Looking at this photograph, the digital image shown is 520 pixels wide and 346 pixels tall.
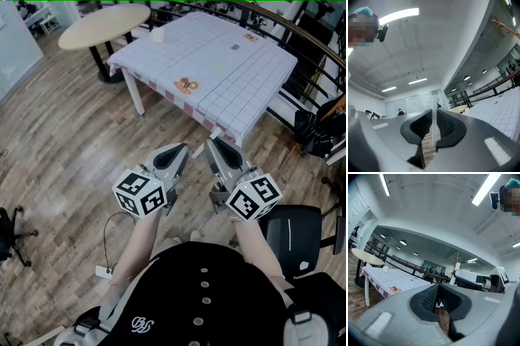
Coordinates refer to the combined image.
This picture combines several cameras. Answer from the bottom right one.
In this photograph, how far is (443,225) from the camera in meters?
1.834

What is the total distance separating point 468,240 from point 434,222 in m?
1.626

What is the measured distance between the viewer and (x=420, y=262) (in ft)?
21.360

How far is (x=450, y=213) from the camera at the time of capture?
5.788 ft

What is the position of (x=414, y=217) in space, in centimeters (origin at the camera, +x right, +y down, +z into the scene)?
(-90.7, -193.0, 186.7)

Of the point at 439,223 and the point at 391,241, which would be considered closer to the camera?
the point at 439,223

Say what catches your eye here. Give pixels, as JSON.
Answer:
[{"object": "cup", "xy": [385, 269]}]

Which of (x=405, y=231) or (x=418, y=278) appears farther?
(x=405, y=231)

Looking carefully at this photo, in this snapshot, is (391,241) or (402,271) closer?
(402,271)

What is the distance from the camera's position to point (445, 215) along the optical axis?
6.357ft

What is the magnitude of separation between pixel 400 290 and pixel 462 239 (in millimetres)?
2302

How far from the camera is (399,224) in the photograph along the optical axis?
1.732 m

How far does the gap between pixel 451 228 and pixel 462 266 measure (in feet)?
16.563

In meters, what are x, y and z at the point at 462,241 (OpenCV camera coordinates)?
(1.092, -0.726, 1.718)

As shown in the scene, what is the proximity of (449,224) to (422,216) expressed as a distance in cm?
135.1

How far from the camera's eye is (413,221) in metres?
1.803

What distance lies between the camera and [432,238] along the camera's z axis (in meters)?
1.755

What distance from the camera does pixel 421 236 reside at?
1.826m
